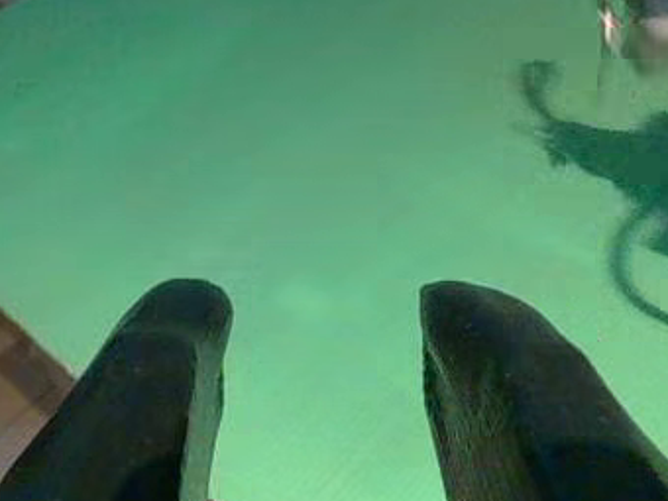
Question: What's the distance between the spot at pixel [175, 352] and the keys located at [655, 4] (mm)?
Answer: 273

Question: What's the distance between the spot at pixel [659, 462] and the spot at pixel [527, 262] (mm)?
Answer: 283

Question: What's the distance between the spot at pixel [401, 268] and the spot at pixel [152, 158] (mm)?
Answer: 152

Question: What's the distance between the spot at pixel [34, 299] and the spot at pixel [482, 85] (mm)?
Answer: 257

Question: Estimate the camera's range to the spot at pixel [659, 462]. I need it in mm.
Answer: 67

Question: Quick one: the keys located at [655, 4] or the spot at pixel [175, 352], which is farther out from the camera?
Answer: keys located at [655, 4]

